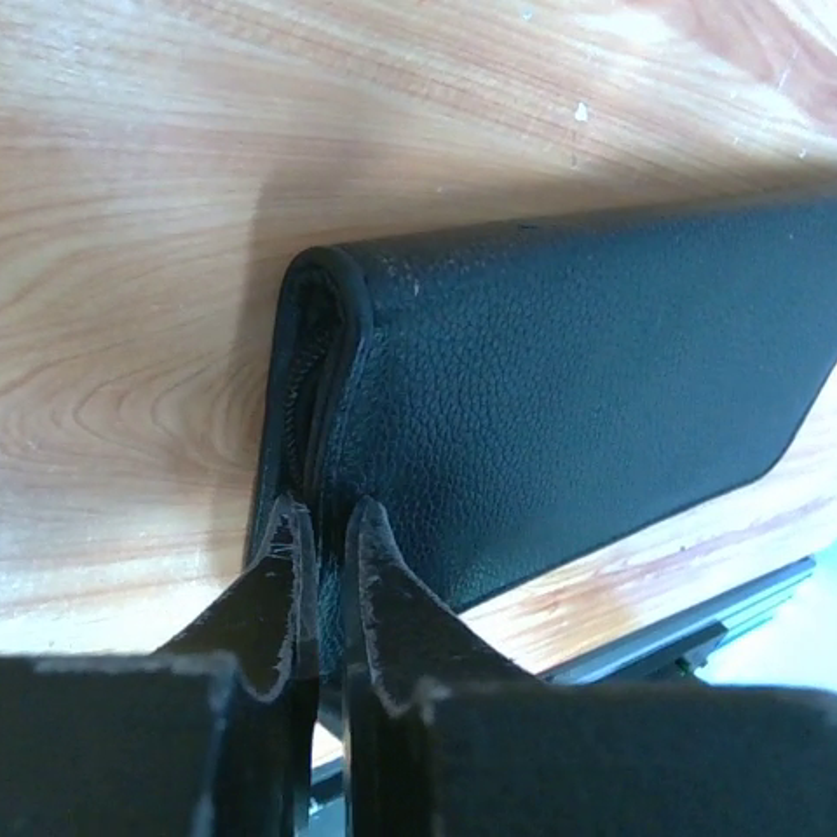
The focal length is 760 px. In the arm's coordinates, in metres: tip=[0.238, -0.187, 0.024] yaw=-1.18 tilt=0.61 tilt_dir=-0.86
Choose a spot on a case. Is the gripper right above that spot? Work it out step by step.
Case: pixel (598, 386)
Spot straight below the gripper: (284, 459)
Error right in the picture ≈ 0.081 m
Error up in the picture ≈ -0.003 m
Picture right, in the arm's axes = (cos(yaw), sin(yaw)) = (cos(-1.18), sin(-1.18)) = (0.381, -0.925)
Picture up, in the arm's axes = (-sin(yaw), cos(yaw)) = (0.925, 0.381)
Move = error right × picture right + error up × picture up = 0.081 × (0.381, -0.925) + (-0.003) × (0.925, 0.381) = (0.028, -0.076) m
New position = tip + move = (0.238, -0.187) + (0.028, -0.076) = (0.266, -0.263) m
Length of the move = √(0.028² + (-0.076)²) = 0.081 m
Lined up (within 0.02 m)? 0.081 ≥ 0.02, so no
